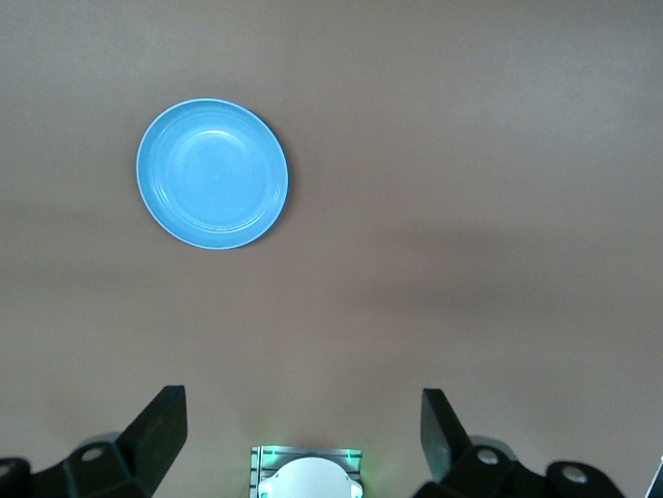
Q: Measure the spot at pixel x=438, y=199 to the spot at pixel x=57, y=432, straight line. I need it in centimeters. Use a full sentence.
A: Measured point to point, the spot at pixel x=438, y=199 and the spot at pixel x=57, y=432 are 72.1 cm apart.
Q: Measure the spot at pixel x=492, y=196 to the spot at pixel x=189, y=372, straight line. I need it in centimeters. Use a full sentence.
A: Measured point to point, the spot at pixel x=492, y=196 and the spot at pixel x=189, y=372 are 53.7 cm apart.
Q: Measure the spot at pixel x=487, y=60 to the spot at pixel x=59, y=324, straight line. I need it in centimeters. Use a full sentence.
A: Measured point to point, the spot at pixel x=487, y=60 and the spot at pixel x=59, y=324 are 72.1 cm apart.
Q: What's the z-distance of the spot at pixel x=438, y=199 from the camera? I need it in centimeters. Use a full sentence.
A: The distance between the lens and the spot at pixel x=438, y=199 is 57.0 cm.
